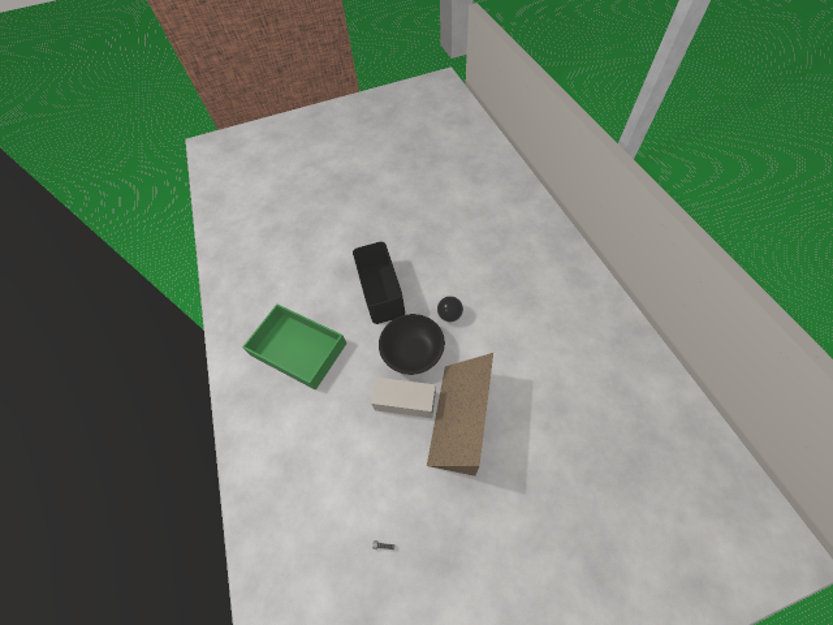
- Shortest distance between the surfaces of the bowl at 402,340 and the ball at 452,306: 0.016 m
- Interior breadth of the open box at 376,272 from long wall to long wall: 0.052 m
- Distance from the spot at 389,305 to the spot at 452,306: 0.092 m
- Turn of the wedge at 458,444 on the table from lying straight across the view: 78 deg
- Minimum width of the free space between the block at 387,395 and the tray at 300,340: 0.080 m
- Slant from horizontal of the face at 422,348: 1 deg
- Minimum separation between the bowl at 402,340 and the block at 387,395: 0.011 m
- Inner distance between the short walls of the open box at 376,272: 0.111 m
